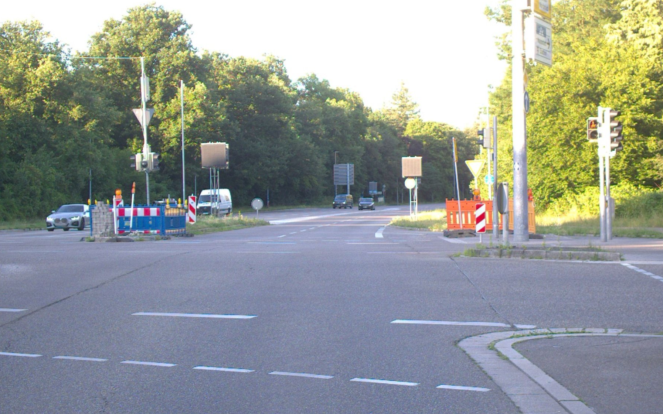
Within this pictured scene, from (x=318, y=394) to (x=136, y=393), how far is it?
1.31 metres

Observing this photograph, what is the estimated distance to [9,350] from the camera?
1144cm

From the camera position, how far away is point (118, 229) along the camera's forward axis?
38.1 meters

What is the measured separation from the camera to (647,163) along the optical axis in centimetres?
5977

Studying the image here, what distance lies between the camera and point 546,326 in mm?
12957

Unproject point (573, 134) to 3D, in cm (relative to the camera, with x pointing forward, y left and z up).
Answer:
(5939, -1135, 336)

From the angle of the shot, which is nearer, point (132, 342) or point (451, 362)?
point (451, 362)

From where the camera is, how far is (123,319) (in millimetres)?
14016

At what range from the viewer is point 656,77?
61.7 meters

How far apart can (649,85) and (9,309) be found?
4983 centimetres

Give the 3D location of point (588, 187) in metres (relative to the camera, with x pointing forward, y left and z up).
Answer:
(60.15, -12.22, 0.93)

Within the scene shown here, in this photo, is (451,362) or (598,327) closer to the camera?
(451,362)

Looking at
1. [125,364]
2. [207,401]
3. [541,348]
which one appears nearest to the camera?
[207,401]

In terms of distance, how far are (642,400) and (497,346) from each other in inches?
110

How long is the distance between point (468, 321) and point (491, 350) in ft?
6.58

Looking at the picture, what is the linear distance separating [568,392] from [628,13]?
72.9 meters

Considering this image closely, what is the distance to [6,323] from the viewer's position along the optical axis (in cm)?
1373

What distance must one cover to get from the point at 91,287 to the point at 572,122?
44.2 meters

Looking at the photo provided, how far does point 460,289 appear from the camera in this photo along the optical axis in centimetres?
1685

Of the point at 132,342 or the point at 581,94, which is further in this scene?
the point at 581,94

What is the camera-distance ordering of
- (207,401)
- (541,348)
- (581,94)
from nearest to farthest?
(207,401) → (541,348) → (581,94)

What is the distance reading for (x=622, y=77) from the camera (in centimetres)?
6153

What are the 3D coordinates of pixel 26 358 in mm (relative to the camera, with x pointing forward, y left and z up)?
(10954, 2637, -1307)
